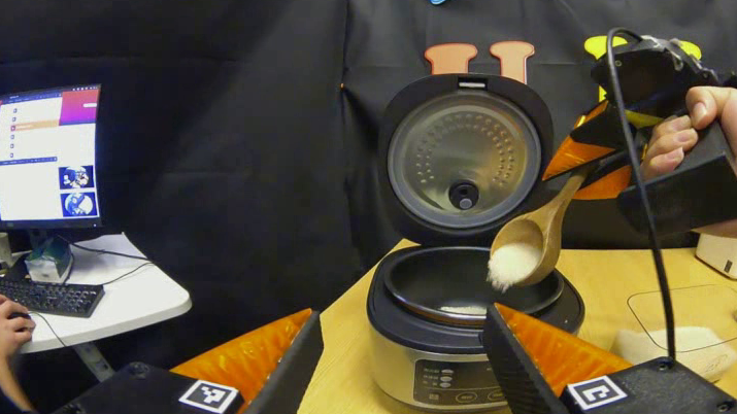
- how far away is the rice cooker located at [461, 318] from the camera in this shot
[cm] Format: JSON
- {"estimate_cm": 24.2}
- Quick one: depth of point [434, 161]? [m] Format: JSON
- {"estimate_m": 0.394}
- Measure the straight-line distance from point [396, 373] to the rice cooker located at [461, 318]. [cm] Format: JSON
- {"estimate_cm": 8.7}
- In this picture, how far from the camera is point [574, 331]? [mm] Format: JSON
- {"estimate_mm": 207}
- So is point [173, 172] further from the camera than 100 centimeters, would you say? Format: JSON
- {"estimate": false}
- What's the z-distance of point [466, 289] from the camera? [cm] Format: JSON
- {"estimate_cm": 39.7}
